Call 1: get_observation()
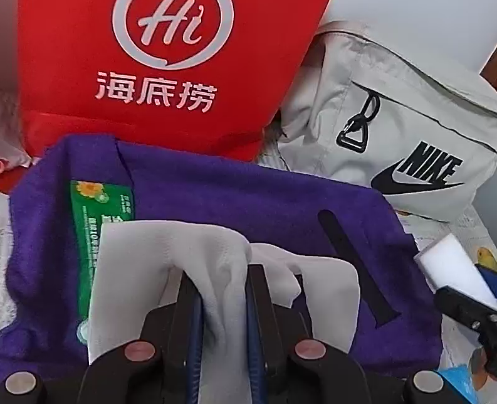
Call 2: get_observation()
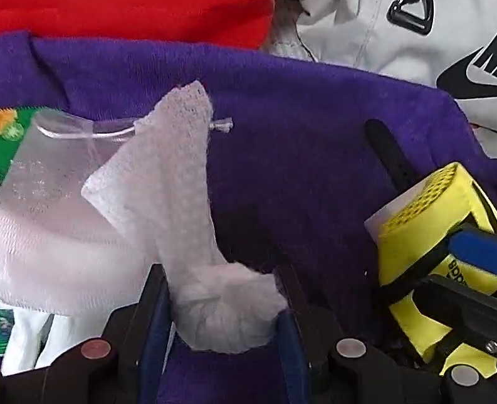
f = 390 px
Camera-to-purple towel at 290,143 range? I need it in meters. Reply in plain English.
The z-distance from the camera to the purple towel at 290,143 is 0.225 m.

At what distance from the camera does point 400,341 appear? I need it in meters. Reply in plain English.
As far as I can tell, point 400,341 is 0.174 m from the camera.

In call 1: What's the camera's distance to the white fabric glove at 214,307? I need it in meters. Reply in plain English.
The depth of the white fabric glove at 214,307 is 0.109 m.

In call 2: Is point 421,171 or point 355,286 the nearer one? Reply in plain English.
Looking at point 421,171 and point 355,286, what sits nearer the lens is point 355,286.

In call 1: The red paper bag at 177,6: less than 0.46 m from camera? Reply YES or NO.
YES

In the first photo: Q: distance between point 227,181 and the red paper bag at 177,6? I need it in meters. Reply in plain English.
The estimated distance from the red paper bag at 177,6 to point 227,181 is 0.169 m.

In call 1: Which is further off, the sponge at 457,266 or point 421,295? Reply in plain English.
Ranking the sponge at 457,266 and point 421,295 by depth, the farther comes out as point 421,295.

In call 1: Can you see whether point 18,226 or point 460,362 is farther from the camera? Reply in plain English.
Of point 18,226 and point 460,362, the camera is farther from point 460,362.

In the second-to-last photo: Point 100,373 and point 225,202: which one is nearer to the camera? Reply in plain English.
In the depth comparison of point 100,373 and point 225,202, the closer one is point 100,373.

